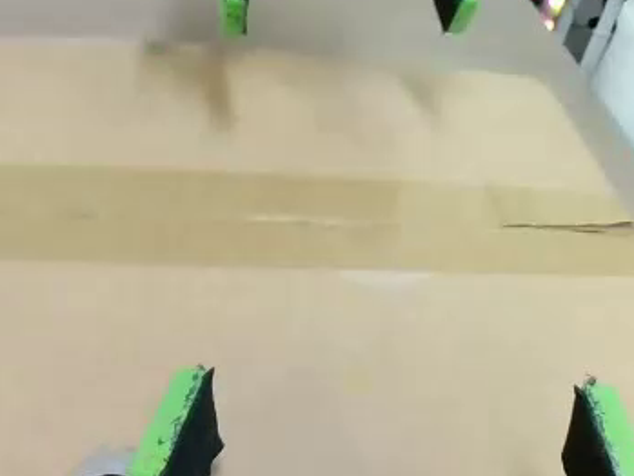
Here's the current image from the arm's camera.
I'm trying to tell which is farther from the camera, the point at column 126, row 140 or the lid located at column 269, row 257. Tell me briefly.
Probably the point at column 126, row 140.

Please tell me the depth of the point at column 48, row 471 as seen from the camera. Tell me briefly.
Roughly 145mm.

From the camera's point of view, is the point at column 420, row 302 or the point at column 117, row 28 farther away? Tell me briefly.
Looks like the point at column 117, row 28.

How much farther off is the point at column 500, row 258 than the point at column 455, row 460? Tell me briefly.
59mm more distance.

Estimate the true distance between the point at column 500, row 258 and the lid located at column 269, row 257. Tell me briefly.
Looks like 80mm.

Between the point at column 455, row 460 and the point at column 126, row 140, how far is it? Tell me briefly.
Approximately 165mm.

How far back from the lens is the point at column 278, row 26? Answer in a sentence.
It's 541mm away.

